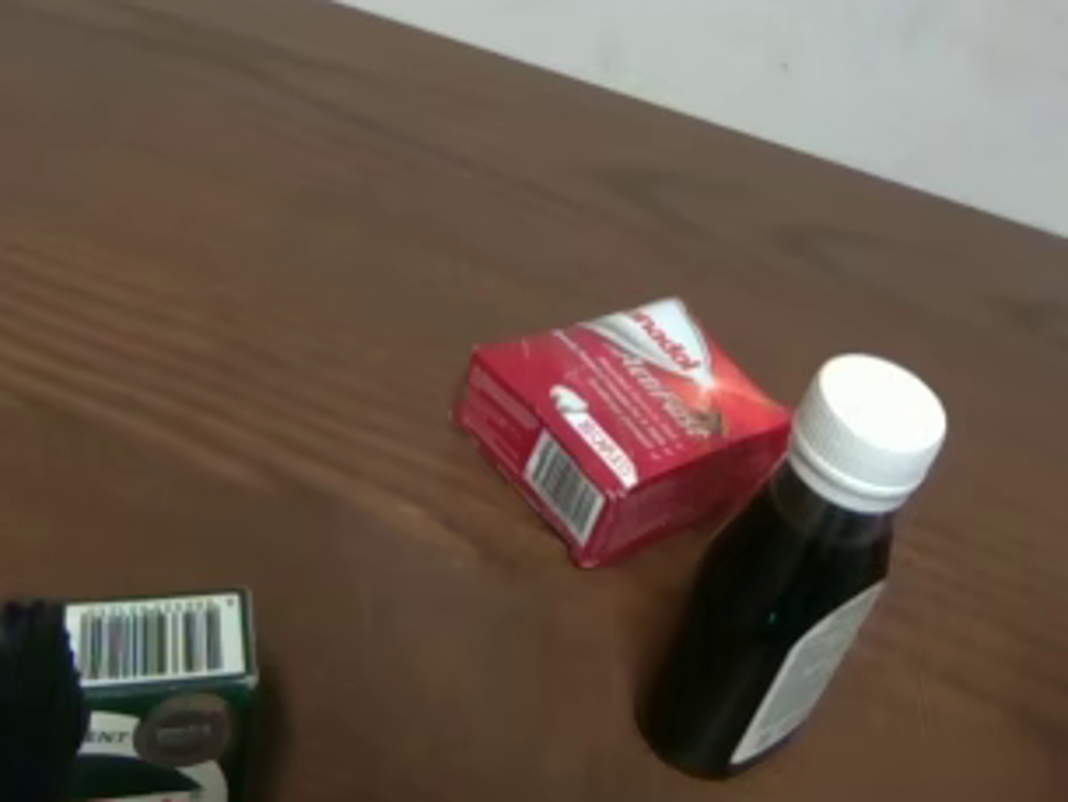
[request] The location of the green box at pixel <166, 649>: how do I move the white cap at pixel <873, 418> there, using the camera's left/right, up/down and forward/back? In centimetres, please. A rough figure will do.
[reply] left: 14 centimeters, down: 4 centimeters, back: 4 centimeters
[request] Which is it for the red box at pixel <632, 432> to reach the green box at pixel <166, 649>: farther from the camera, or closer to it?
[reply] closer
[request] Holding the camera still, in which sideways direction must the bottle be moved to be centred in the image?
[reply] left
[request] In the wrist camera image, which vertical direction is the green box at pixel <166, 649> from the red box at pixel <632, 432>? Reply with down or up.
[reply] down
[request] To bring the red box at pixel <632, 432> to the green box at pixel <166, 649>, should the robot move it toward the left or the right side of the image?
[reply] left
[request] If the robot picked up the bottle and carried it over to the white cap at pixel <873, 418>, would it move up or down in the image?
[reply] up
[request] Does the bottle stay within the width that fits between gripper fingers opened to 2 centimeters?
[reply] no
